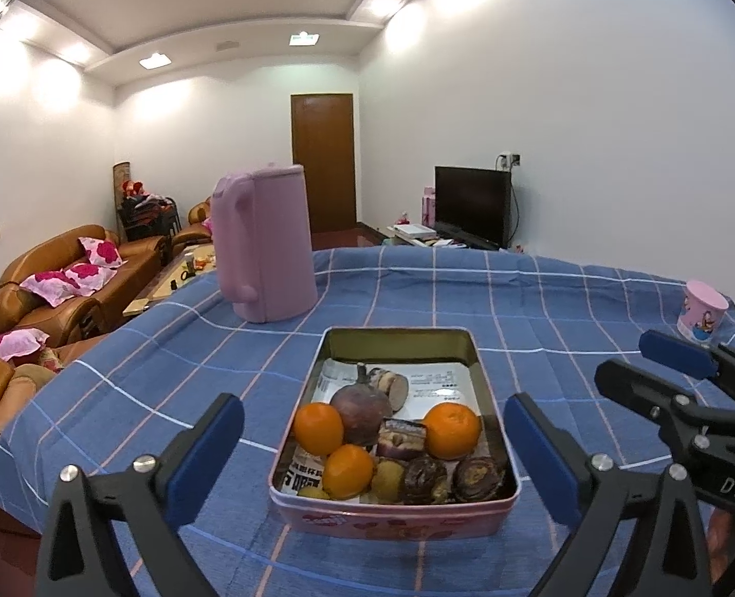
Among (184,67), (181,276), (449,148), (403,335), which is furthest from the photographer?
(184,67)

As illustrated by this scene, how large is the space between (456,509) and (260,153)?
4.453 meters

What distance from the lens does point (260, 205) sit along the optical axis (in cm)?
37.9

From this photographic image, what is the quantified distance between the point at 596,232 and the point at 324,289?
1.317 m

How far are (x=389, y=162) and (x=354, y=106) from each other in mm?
1451

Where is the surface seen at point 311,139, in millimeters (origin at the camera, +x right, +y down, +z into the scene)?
(-782, -2221, 3939)

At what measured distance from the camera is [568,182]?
124.3cm

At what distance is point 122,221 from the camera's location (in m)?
2.987

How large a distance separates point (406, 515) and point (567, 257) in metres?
1.594

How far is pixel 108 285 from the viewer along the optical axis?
177.7 centimetres

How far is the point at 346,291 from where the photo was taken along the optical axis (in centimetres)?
51.6

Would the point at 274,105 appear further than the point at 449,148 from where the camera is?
Yes

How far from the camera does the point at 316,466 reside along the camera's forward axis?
21.0cm

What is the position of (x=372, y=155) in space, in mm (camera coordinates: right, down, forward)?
(64, -1843, 3765)

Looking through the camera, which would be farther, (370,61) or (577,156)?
(370,61)

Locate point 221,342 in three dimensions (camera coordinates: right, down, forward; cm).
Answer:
(-19.4, 5.7, 38.2)

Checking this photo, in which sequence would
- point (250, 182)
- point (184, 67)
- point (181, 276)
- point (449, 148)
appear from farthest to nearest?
point (184, 67) > point (449, 148) > point (181, 276) > point (250, 182)

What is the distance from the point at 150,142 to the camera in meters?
3.119

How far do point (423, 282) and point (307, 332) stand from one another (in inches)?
8.06

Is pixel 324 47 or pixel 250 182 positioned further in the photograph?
pixel 324 47

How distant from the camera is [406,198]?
308.5 centimetres

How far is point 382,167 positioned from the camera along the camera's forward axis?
11.679 feet

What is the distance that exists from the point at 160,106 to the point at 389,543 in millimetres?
4888
